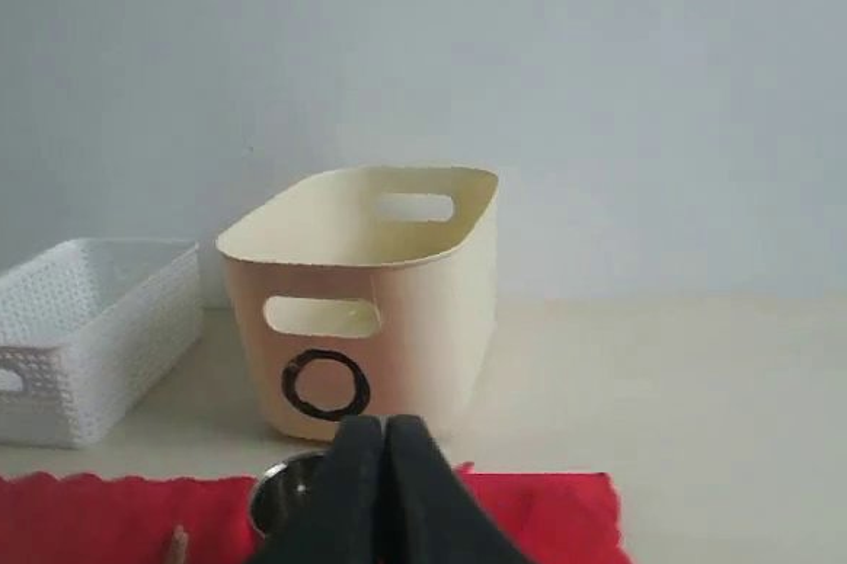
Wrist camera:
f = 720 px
Question: so is the cup left of the tool tip or what
Answer yes or no.
Answer: Yes

Question: Still short of the cup after the jaws advance 9.1 cm straight ahead? Answer yes or no.
Answer: Yes

Question: How far sideways must you move the gripper to be aligned with the bin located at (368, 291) in cm?
Answer: 0.4 to the left

